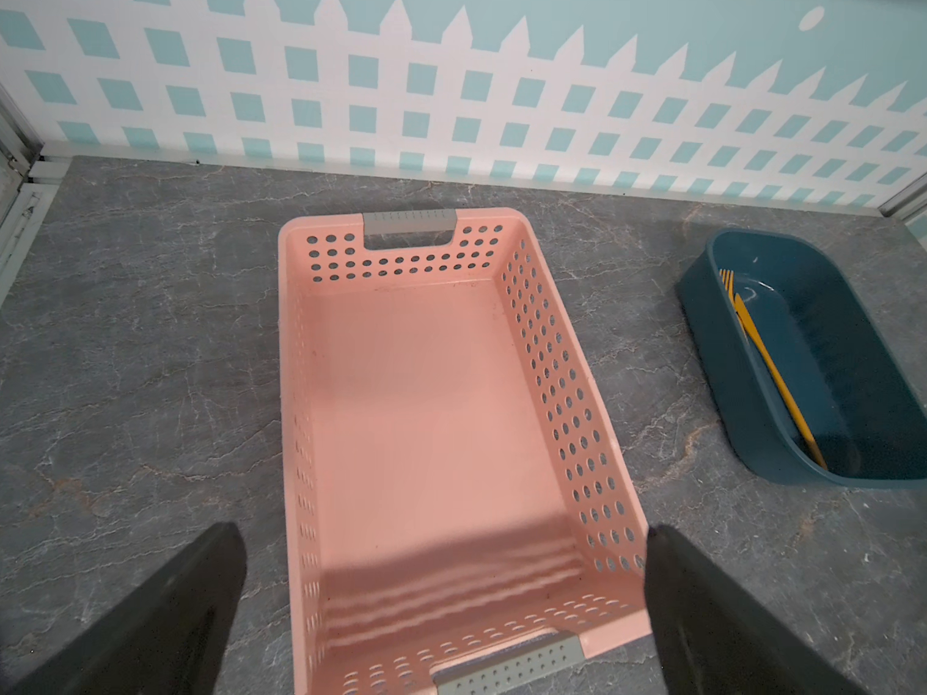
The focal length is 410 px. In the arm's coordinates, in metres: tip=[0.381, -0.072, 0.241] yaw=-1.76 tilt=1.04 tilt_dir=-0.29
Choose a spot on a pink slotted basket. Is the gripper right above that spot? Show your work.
Pink slotted basket: pixel (467, 525)
Spot straight below the gripper: (381, 580)
Error right in the picture: about 0.063 m
Error up in the picture: about 0.032 m
Picture right, in the arm's axes = (cos(yaw), sin(yaw)) = (cos(-1.76), sin(-1.76)) = (-0.188, -0.982)
Picture up, in the arm's axes = (-sin(yaw), cos(yaw)) = (0.982, -0.188)
Move = error right * picture right + error up * picture up = 0.063 * (-0.188, -0.982) + 0.032 * (0.982, -0.188) = (0.020, -0.068) m
Goal = tip + move = (0.381, -0.072) + (0.020, -0.068) = (0.401, -0.140) m
Distance to move = sqrt(0.020^2 + (-0.068)^2) = 0.071 m
Lined up (within 0.02 m)? 0.071 >= 0.02, so no
